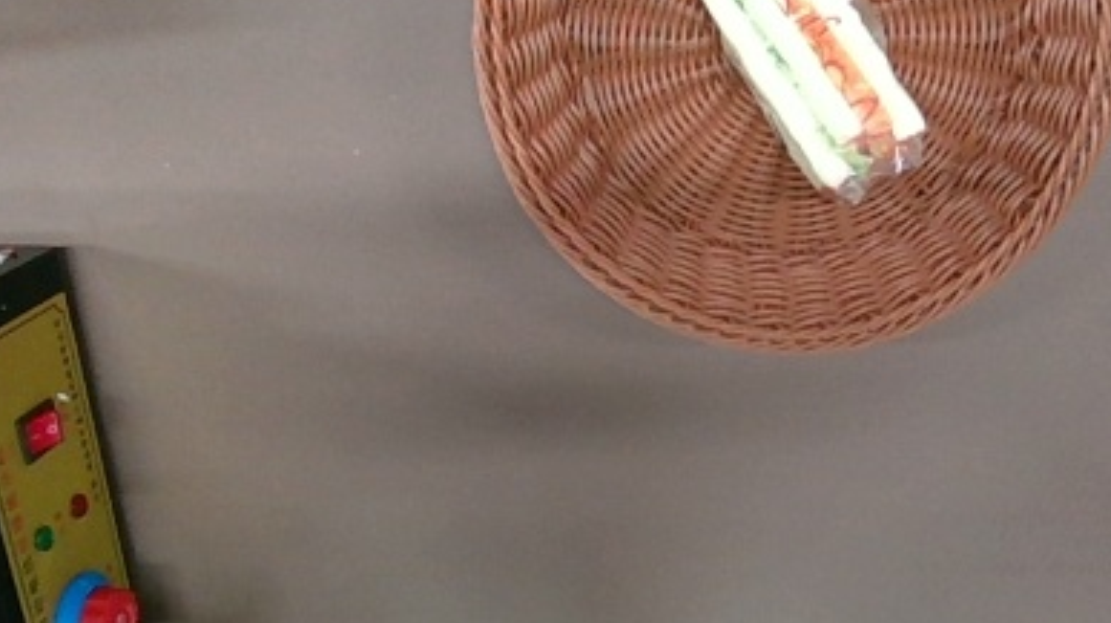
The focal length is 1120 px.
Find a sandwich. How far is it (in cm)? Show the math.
Position in the image: (802, 38)
Edge pixels: (744, 76), (854, 8)
Apparent span = √((854 - 744)² + (76 - 8)²) = 129 px
Physical span ≈ 5.2 cm
Distance = focal length · physical span / apparent span = 1120 · 5.2 / 129 = 45.1 cm
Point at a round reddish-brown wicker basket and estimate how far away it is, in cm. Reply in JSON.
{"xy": [598, 170], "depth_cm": 56.0}
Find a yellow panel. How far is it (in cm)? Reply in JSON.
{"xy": [50, 515], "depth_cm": 60.1}
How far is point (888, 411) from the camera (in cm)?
62.3
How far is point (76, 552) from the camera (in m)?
0.626
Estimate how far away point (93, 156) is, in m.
0.593
